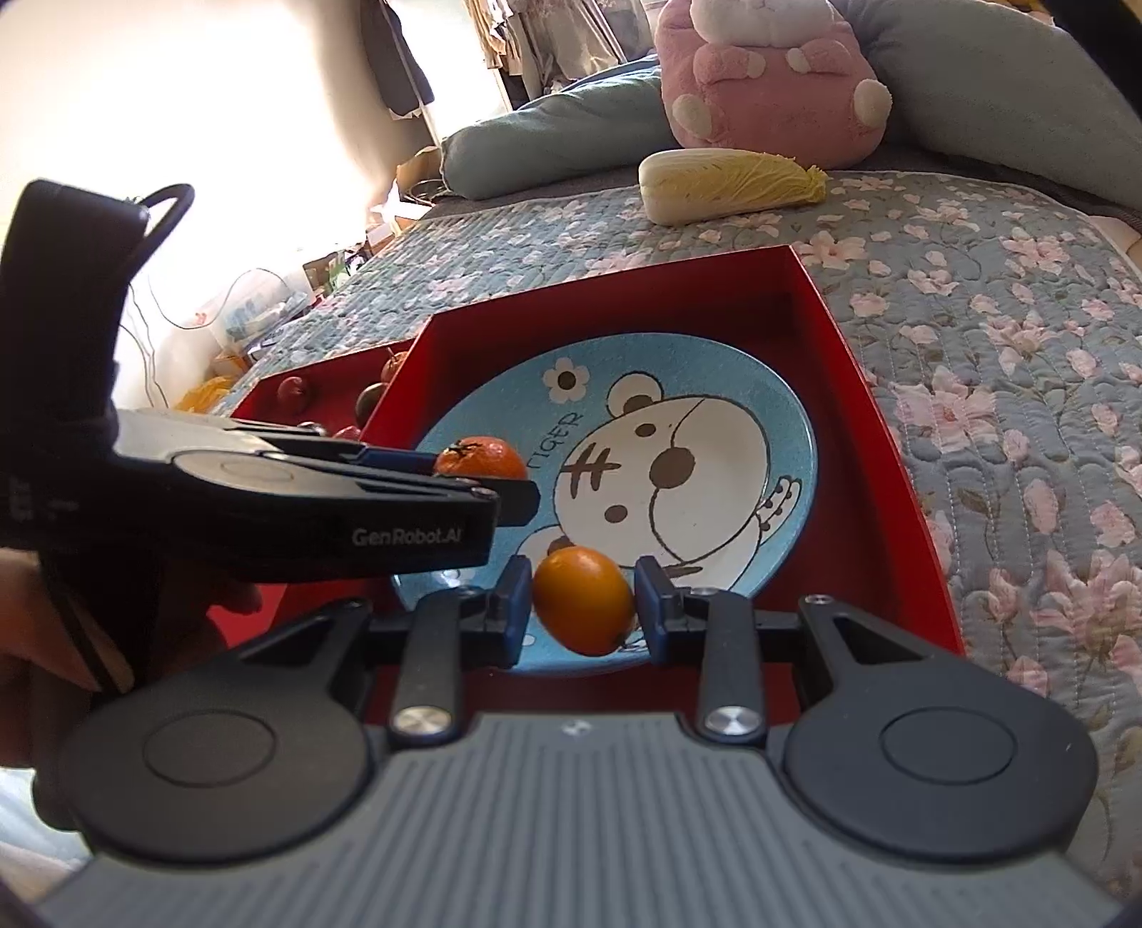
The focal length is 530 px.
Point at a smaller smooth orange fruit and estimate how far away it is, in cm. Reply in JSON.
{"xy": [582, 598], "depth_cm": 13.5}
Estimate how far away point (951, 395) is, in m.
0.249
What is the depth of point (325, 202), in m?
1.700
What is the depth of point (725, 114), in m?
0.560
